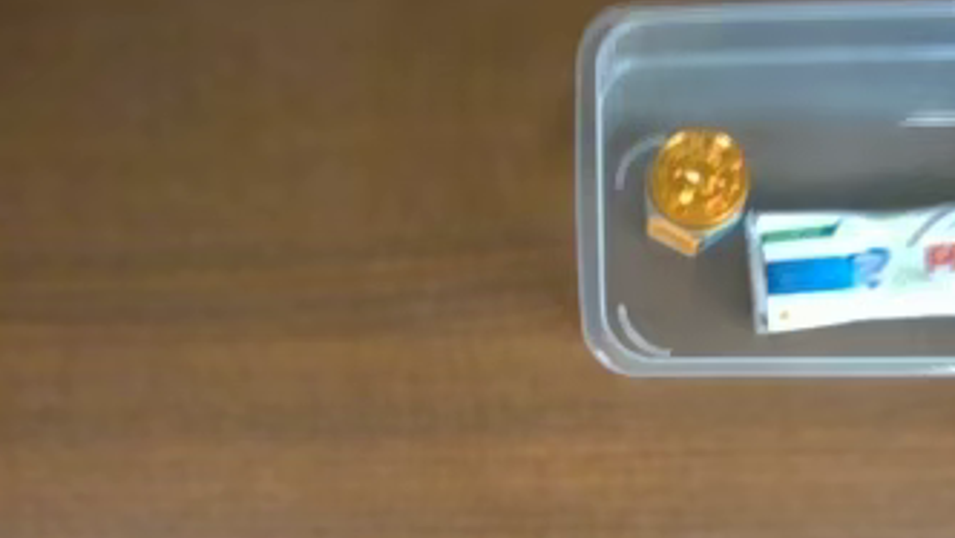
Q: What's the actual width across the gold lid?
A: Approximately 3.9 cm.
